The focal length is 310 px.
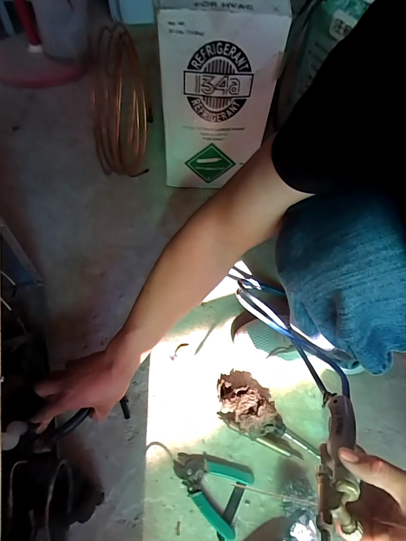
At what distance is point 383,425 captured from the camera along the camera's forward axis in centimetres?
59.5

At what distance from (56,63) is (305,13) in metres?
0.863

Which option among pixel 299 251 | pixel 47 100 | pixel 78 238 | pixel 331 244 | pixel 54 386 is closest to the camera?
pixel 331 244

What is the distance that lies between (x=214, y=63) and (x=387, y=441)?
796 mm

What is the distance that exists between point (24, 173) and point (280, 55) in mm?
713

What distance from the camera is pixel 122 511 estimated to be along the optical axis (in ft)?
1.640

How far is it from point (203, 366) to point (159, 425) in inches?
5.33

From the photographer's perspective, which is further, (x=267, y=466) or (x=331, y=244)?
(x=267, y=466)

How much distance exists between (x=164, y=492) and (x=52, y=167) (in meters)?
0.862

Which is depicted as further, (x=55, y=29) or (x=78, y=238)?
(x=55, y=29)

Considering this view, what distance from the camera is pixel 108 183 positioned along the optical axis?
0.844m

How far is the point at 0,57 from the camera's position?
1016 mm

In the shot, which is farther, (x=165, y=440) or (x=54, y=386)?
(x=165, y=440)

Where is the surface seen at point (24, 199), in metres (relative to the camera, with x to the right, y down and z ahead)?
(-0.459, -0.183, 0.805)

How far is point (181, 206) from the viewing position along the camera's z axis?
2.755 feet

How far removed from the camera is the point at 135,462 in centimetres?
53.4

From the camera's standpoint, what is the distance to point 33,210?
0.789 m

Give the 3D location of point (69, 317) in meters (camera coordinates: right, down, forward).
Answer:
(-0.286, 0.102, 0.671)

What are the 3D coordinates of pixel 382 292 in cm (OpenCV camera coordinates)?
(12.8, 1.6, 22.3)

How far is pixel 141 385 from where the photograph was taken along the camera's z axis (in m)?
0.604

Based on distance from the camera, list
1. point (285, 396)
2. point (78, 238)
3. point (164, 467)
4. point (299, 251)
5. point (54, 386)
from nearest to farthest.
point (299, 251)
point (54, 386)
point (164, 467)
point (285, 396)
point (78, 238)

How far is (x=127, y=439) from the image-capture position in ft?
1.817

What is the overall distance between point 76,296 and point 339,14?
772 mm
